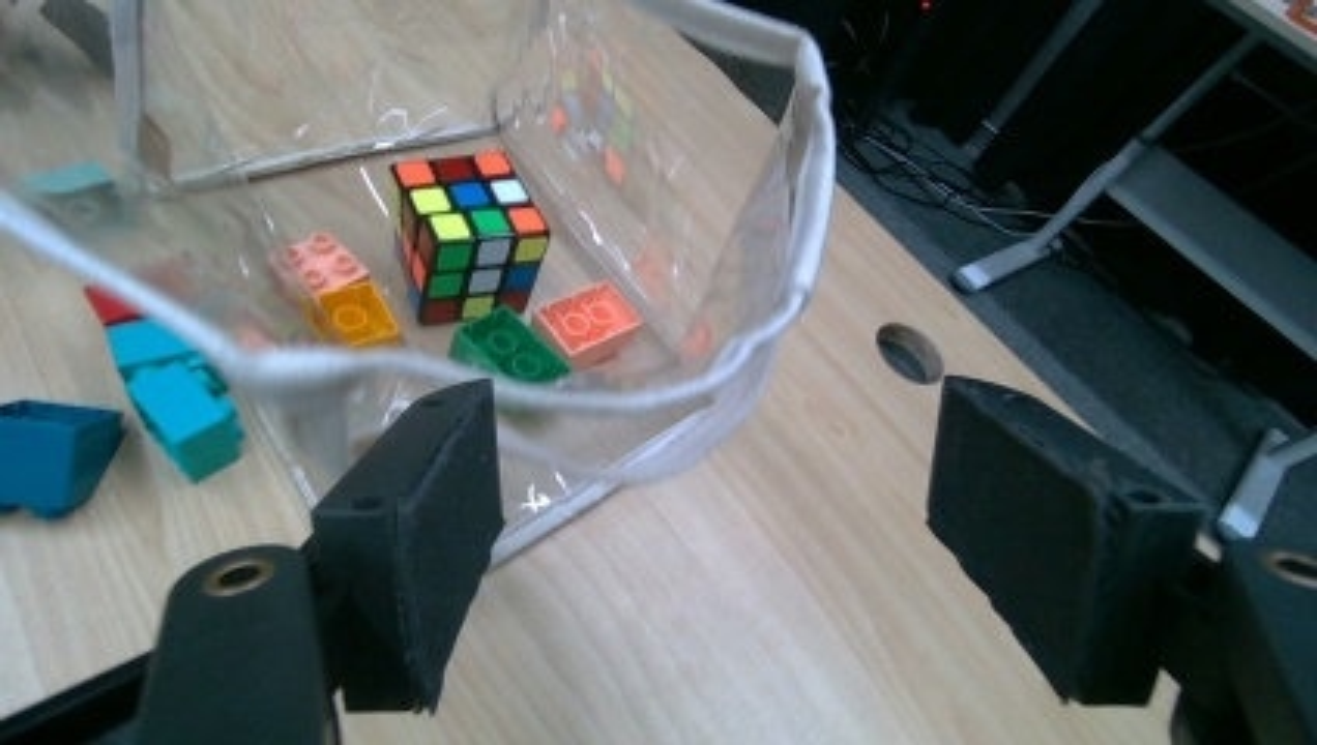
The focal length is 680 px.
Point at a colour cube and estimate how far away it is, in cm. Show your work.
Position in the image: (473, 228)
Edge pixels: (400, 245), (548, 228)
Apparent size = sqrt((548 - 400)**2 + (245 - 228)**2) = 149 px
Physical size ~ 6.9 cm
Depth = focal length * physical size / apparent size = 680 * 6.9 / 149 = 31.5 cm
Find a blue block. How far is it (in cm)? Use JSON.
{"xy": [60, 439], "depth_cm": 22.2}
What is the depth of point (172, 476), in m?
0.254
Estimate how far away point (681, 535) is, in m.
0.309
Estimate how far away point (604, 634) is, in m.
0.272
